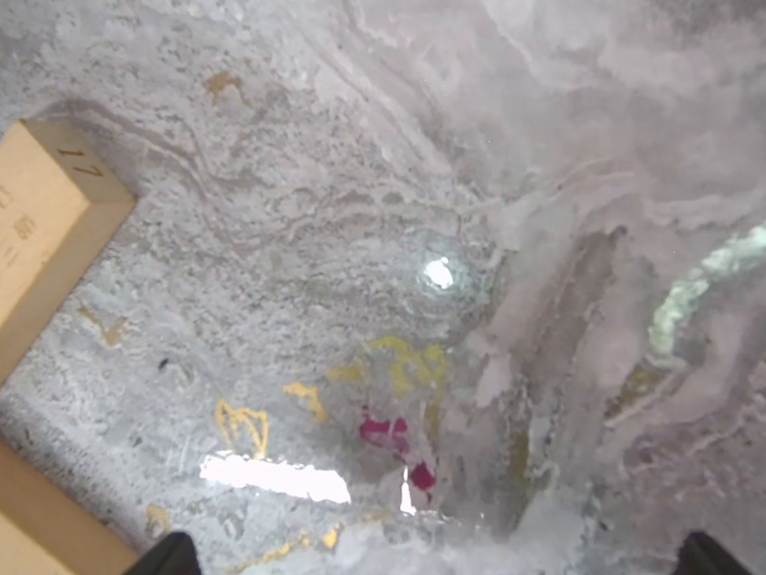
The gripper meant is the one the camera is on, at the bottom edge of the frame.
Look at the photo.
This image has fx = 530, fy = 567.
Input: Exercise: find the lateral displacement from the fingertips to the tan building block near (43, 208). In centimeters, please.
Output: 8.4 cm left, roughly.
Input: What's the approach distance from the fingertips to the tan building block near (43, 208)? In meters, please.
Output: Approximately 0.044 m.
